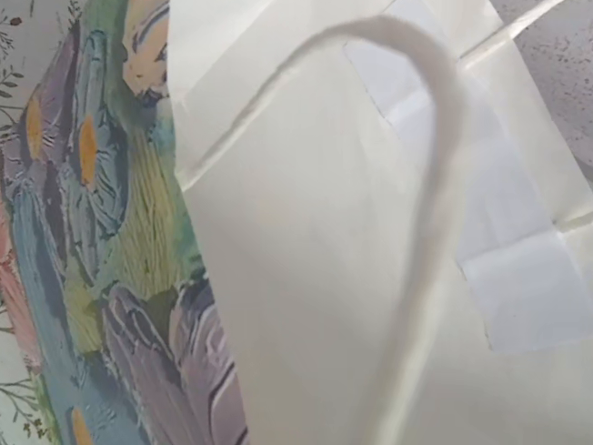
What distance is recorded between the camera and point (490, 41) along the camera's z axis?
0.657 ft

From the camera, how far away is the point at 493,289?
23.2 cm

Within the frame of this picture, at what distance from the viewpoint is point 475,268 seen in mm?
232

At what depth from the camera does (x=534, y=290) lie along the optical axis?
0.227 m

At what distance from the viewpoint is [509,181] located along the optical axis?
0.220m
